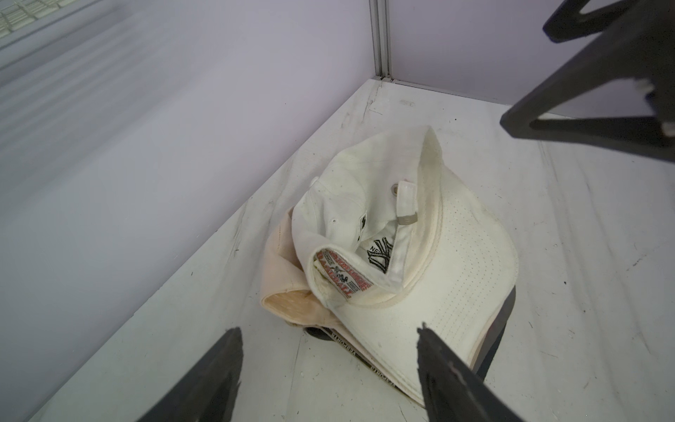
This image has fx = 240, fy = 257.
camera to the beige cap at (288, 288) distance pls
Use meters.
0.173 meters.
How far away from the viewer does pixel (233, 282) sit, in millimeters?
370 millimeters from the camera.
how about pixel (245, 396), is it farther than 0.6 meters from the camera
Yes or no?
No.
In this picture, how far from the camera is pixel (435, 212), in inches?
Depth: 9.5 inches.
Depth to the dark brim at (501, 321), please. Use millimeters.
About 247 millimeters from the camera.
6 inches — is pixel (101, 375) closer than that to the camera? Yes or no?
No.
